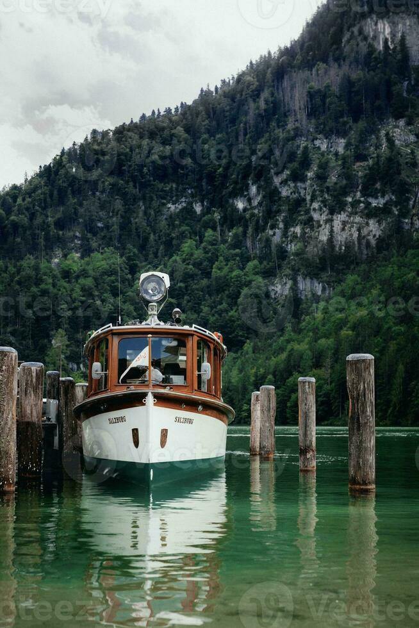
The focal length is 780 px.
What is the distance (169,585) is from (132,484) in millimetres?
9561

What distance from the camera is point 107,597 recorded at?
7.09 m

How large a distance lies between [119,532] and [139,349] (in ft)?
24.8

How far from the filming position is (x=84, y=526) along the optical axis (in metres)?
11.4

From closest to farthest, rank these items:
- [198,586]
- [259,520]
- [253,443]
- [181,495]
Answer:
[198,586]
[259,520]
[181,495]
[253,443]

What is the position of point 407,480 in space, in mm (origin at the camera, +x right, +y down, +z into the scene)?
(4833, 4081, 19047)

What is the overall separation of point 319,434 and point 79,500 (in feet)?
167

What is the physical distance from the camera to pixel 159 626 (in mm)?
6289

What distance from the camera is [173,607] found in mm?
6797

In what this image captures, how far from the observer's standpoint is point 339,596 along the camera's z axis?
7191 millimetres

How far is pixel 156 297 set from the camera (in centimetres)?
2009

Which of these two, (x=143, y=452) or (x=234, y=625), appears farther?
(x=143, y=452)

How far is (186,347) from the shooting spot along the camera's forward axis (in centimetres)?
1845

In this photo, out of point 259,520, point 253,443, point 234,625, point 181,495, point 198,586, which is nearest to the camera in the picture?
point 234,625

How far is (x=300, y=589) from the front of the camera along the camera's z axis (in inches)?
293

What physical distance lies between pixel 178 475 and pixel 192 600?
10.7 meters

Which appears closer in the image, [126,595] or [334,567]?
[126,595]

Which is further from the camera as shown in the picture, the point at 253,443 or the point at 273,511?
the point at 253,443

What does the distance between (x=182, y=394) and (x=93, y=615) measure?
33.3 ft

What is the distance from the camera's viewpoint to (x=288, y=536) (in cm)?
1054

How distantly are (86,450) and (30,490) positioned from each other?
3389mm

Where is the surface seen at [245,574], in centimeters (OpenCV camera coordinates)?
(37, 268, 802)

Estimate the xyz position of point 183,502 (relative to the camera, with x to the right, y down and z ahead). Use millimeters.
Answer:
(-486, 3535, 14594)
